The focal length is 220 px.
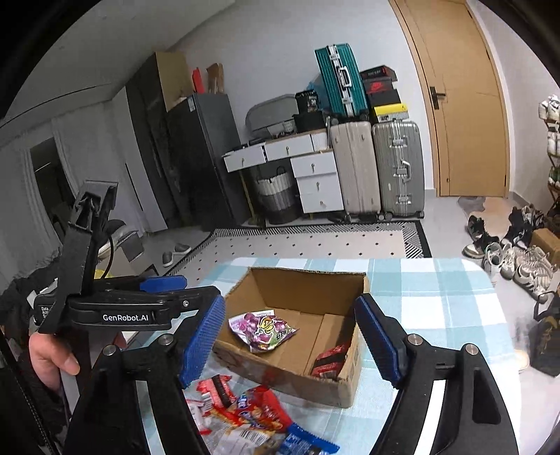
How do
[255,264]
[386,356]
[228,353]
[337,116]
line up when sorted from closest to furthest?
[386,356]
[228,353]
[255,264]
[337,116]

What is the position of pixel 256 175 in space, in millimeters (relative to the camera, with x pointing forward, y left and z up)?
(2158, 351, 685)

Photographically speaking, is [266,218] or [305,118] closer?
[305,118]

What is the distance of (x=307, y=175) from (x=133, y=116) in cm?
287.7

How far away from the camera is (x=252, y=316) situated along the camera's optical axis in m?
0.345

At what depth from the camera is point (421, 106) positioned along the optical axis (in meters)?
1.517

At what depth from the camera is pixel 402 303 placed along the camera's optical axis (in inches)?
14.22

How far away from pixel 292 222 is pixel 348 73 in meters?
1.514

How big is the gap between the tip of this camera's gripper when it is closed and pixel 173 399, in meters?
0.092

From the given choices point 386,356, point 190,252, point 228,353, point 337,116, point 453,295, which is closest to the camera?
point 386,356

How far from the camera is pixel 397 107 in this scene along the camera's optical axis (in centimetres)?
133.2

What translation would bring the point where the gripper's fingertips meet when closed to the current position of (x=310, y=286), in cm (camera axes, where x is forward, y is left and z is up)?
(22.8, -3.3, -3.9)

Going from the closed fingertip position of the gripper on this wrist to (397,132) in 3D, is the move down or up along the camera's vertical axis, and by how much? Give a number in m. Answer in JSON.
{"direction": "up", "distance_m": 0.860}

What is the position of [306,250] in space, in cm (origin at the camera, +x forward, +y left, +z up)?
(163.5, -12.4, -7.0)

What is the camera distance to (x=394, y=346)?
0.070m

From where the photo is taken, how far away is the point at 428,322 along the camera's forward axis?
0.301m

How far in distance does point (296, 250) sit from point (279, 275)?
4.248 feet

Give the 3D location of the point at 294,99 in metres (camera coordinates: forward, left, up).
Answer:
(1.827, -0.051, 1.423)

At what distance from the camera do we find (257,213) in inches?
96.89

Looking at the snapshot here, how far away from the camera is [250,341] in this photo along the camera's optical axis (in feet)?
1.043

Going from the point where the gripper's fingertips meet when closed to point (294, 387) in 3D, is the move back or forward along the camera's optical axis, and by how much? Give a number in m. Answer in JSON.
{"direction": "forward", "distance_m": 0.098}

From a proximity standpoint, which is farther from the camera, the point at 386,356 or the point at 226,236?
the point at 226,236

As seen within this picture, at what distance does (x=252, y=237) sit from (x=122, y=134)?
2.963m

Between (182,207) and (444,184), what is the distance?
3.267 meters

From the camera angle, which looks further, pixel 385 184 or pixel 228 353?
pixel 385 184

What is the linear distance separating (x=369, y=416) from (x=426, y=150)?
231.5 centimetres

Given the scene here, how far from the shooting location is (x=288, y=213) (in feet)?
7.050
